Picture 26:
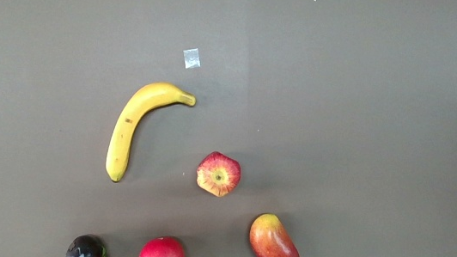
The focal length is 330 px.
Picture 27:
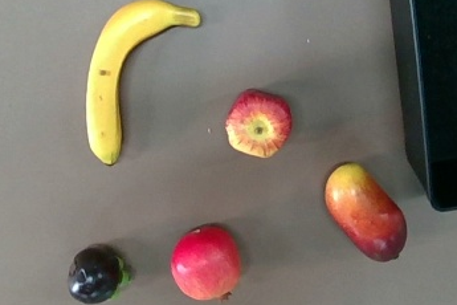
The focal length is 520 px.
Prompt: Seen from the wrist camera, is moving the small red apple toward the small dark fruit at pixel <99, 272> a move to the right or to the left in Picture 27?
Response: left

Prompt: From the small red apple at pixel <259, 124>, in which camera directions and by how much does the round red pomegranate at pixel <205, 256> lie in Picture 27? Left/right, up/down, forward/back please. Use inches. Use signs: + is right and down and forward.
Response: (-2.1, 5.5, 1.7)

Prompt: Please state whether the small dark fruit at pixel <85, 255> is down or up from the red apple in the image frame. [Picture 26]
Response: down

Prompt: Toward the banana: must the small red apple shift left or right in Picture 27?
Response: left

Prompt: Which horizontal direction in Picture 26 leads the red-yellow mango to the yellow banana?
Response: left

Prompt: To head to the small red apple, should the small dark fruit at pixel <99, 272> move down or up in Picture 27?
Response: up

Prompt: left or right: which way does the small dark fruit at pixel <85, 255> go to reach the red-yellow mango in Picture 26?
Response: right

